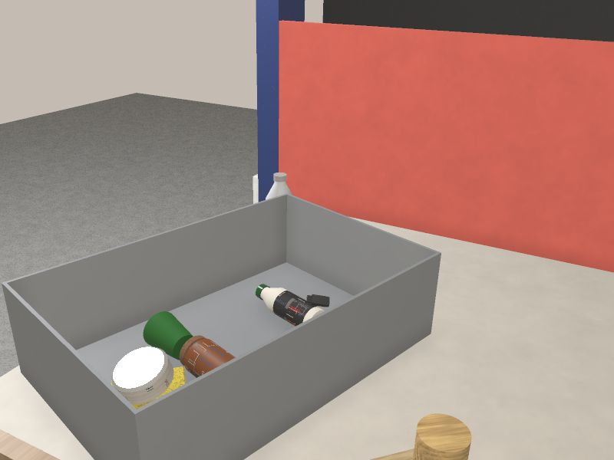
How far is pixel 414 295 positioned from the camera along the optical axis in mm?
1009

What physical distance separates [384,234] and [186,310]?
0.415 m

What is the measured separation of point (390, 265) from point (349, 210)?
53.3 cm

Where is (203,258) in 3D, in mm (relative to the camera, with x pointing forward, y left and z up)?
(1167, 208, -57)

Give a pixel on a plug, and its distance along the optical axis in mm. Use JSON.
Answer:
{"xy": [318, 300], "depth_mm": 1080}

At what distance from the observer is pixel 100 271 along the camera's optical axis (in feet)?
3.313

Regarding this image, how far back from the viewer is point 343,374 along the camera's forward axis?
92.4 centimetres

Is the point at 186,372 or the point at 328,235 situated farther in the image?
the point at 328,235

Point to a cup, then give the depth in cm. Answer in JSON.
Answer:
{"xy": [166, 333], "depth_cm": 98.2}

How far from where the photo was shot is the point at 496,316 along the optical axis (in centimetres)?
116.2

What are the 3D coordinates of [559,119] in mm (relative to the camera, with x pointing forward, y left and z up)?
(1306, -565, 248)

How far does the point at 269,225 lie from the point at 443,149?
0.495 m

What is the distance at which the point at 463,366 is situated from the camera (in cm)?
101.2

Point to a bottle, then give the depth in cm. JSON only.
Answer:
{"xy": [287, 304], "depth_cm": 109.4}

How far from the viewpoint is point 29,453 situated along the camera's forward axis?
0.535m

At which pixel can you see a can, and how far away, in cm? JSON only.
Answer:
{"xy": [143, 375], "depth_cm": 83.8}

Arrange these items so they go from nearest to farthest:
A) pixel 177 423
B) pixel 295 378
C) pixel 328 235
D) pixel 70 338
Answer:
pixel 177 423 < pixel 295 378 < pixel 70 338 < pixel 328 235

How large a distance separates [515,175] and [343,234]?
0.490 m

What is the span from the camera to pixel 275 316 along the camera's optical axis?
3.735 ft

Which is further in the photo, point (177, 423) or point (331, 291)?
point (331, 291)

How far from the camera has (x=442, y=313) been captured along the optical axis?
1.168 m
